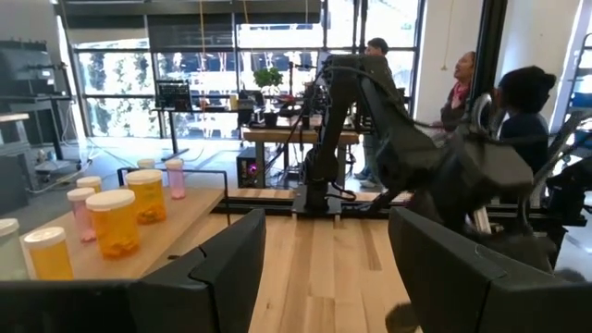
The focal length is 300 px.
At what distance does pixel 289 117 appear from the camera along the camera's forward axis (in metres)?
2.26

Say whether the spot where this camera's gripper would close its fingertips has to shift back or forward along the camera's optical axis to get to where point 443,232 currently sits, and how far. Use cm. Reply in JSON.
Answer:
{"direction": "back", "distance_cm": 2.7}

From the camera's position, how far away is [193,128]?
4.33 metres

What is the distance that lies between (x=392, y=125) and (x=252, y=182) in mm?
2452

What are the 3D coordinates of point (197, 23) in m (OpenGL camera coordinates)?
(-1.399, 2.008, -4.098)

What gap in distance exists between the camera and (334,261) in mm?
583

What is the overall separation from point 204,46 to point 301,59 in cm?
135.3

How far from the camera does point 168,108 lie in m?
3.93

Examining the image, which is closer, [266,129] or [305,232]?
[305,232]

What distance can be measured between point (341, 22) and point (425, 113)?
183.7cm

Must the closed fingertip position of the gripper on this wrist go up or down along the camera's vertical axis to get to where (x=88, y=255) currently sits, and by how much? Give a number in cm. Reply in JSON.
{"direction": "down", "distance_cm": 7.7}

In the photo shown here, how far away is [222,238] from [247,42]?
177.49 inches

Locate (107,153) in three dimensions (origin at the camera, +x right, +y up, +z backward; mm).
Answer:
(-2638, 224, -4096)

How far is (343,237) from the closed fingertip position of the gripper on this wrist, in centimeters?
58.5

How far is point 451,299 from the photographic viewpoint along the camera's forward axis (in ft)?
0.23

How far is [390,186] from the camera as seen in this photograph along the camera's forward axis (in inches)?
14.47

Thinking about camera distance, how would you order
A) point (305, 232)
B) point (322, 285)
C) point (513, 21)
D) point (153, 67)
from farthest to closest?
point (153, 67) > point (513, 21) > point (305, 232) > point (322, 285)

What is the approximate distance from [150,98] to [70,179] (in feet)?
4.95

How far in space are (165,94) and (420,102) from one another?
364.1 cm

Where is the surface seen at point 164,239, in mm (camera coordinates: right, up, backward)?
(-166, -86, -367)

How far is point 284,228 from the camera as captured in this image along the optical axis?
2.331ft

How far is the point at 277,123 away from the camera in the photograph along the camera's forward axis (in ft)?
7.53

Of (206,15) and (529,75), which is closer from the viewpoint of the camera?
(529,75)

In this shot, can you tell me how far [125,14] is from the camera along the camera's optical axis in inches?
160.69

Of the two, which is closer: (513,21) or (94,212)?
(94,212)

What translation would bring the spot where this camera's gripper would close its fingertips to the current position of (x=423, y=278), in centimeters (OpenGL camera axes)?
(2.4, -1.1, 2.8)

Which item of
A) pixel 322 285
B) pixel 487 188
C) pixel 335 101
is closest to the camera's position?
pixel 487 188
